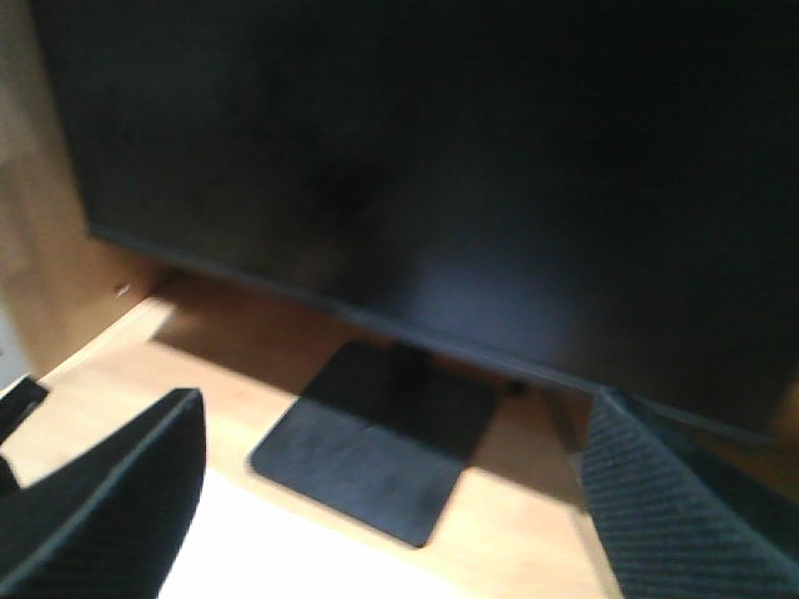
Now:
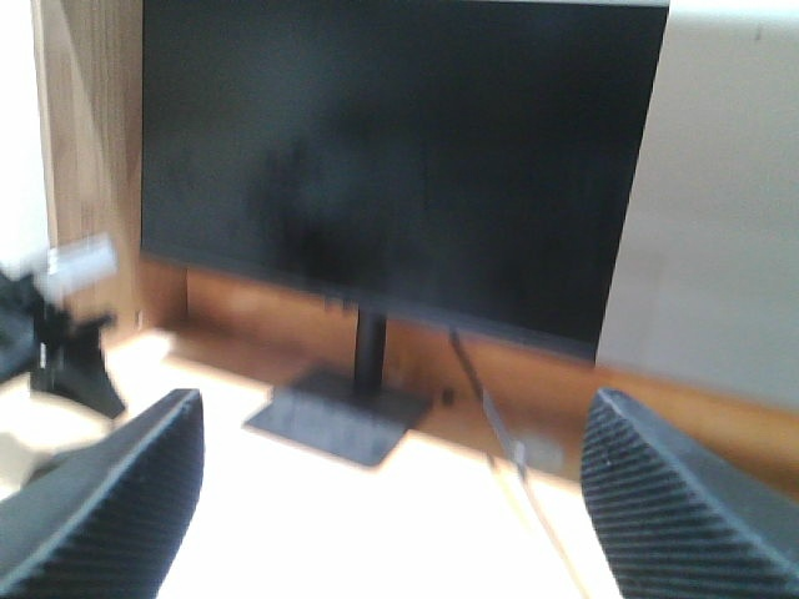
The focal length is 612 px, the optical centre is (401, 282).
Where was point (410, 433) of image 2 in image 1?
[467, 474]
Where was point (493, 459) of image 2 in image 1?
[581, 519]
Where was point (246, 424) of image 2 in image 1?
[253, 471]
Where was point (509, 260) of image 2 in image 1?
[630, 311]
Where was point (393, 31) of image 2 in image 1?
out of view
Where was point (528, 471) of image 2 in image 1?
hidden
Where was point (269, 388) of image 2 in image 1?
[285, 394]
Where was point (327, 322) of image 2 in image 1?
hidden
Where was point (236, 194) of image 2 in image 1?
[197, 171]
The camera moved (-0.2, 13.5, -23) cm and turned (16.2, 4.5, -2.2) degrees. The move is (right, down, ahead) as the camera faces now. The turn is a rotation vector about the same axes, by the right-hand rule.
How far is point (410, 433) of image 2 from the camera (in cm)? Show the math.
Same point in image 1: (467, 474)
Lens distortion: small
With the camera's turn undone = (467, 474) rotated by (-16.2, -4.5, 2.2) degrees = (412, 689)
Shift in y = 689 − 433 = 256 px
Pixels from centre = 689 − 282 = 407 px
Depth = (focal length × move down − pixels from centre × move ahead) / shift = (612 × 13.5 − 407 × (-23)) / 256 = (8262 − (-9361)) / 256 = 17623 / 256 = 68.8 cm
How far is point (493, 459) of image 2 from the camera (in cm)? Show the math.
Same point in image 1: (581, 519)
Lens distortion: small
With the camera's turn undone = (581, 519) rotated by (-16.2, -4.5, 2.2) degrees = (542, 748)
Shift in y = 748 − 459 = 289 px
Pixels from centre = 748 − 282 = 466 px
Depth = (focal length × move down − pixels from centre × move ahead) / shift = (612 × 13.5 − 466 × (-23)) / 289 = (8262 − (-10718)) / 289 = 18980 / 289 = 65.7 cm
